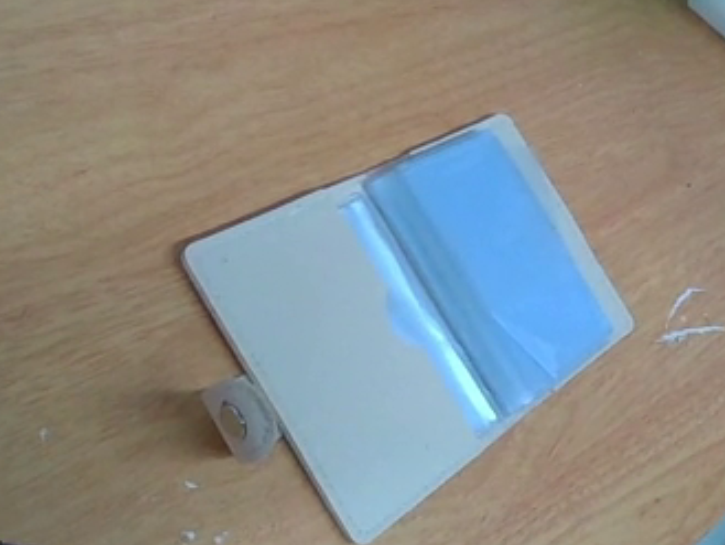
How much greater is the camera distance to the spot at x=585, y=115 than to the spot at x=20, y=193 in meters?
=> 0.135
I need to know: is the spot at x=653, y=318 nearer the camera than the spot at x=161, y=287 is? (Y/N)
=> N
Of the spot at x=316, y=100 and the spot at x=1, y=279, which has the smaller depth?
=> spot at x=1, y=279
